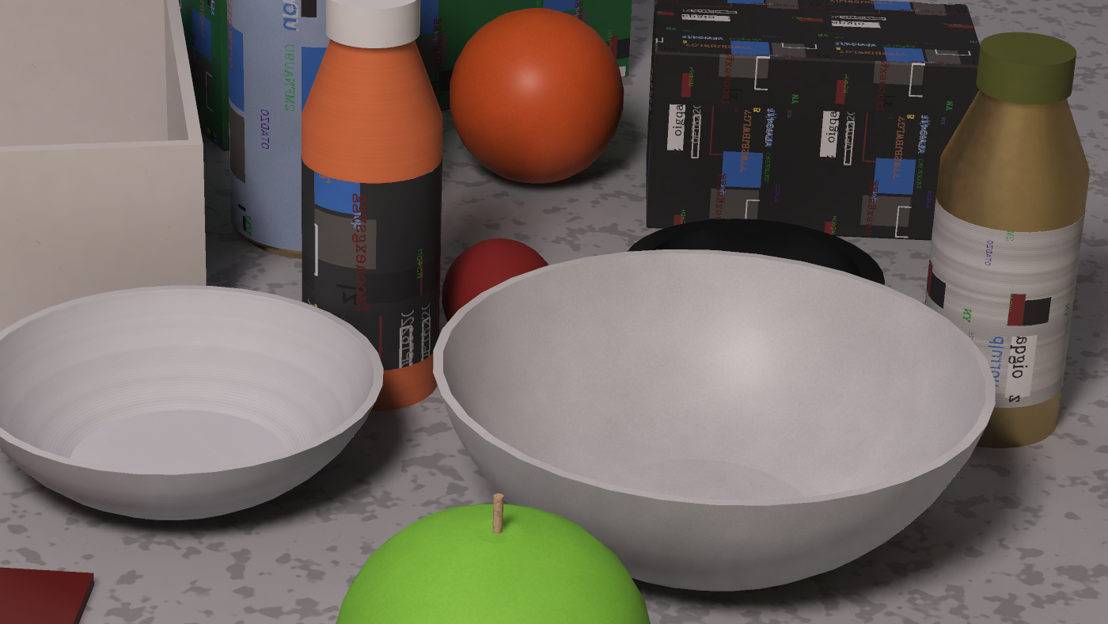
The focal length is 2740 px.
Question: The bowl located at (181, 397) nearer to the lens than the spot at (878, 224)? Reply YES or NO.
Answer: YES.

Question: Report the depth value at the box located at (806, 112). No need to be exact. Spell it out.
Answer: Forty inches.

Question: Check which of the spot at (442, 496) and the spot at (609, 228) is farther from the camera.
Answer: The spot at (609, 228).

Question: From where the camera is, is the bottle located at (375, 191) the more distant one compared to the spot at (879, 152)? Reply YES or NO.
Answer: NO.

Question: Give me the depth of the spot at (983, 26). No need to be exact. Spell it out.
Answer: Fifty inches.

